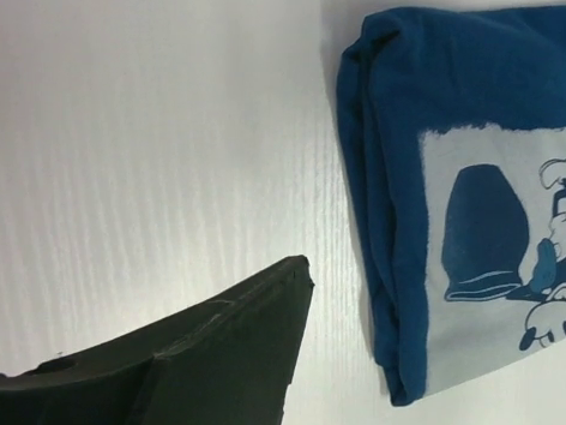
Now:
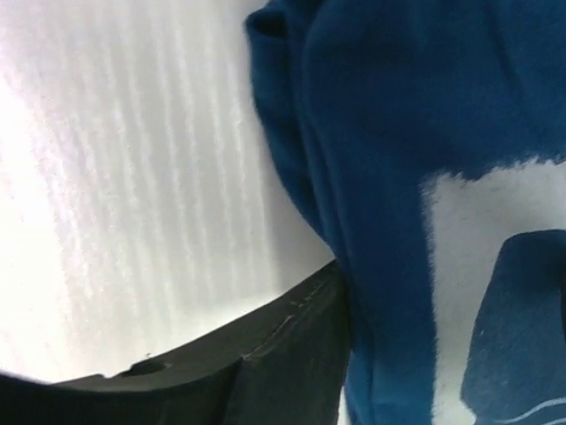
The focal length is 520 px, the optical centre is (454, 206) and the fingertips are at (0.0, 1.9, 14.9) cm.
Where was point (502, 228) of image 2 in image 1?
[458, 162]
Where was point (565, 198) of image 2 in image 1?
[487, 147]
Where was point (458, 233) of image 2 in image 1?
[436, 162]
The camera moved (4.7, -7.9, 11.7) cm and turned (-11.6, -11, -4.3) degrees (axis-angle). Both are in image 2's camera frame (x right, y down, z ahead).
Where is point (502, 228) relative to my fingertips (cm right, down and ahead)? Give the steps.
Same point in image 1: (458, 162)
Lens distortion: small
Without the rotation = (458, 162) rotated by (11.6, 11, 4.3) degrees = (569, 55)
Parallax in y = 55 - 228 = -173 px
Pixels from centre = 55 - 206 = -151 px
Depth = (focal length * move down - pixels from centre * move ahead) / parallax = (520 * (-7.9) - (-151) * 11.7) / (-173) = (-4108 - (-1766.7)) / (-173) = -2341.3 / (-173) = 13.5 cm
Right of the camera = (x - centre x) * depth / focal length = (502 - 454) * 13.5 / 520 = 1.2 cm
Down from the camera = (y - centre y) * depth / focal length = (228 - 206) * 13.5 / 520 = 0.6 cm
From the fingertips = (right, down, depth) - fingertips = (1.2, 0.6, 13.5) - (0.0, 1.9, 14.9) = (1.2, -1.3, -1.4) cm
Would closing now pinch that exact spot? no
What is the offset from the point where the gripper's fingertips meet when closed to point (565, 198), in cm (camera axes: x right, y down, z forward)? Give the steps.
Same point in image 1: (487, 147)
Lens distortion: small
Without the rotation = (487, 147) rotated by (11.6, 11, 4.3) degrees = (603, 39)
Parallax in y = 39 - 198 = -159 px
Pixels from centre = 39 - 206 = -167 px
Depth = (focal length * move down - pixels from centre * move ahead) / parallax = (520 * (-7.9) - (-167) * 11.7) / (-159) = (-4108 - (-1953.9)) / (-159) = -2154.1 / (-159) = 13.5 cm
Right of the camera = (x - centre x) * depth / focal length = (565 - 454) * 13.5 / 520 = 2.9 cm
Down from the camera = (y - centre y) * depth / focal length = (198 - 206) * 13.5 / 520 = -0.2 cm
From the fingertips = (right, down, depth) - fingertips = (2.9, -0.2, 13.5) - (0.0, 1.9, 14.9) = (2.9, -2.1, -1.4) cm
Would closing now pinch that exact spot? no
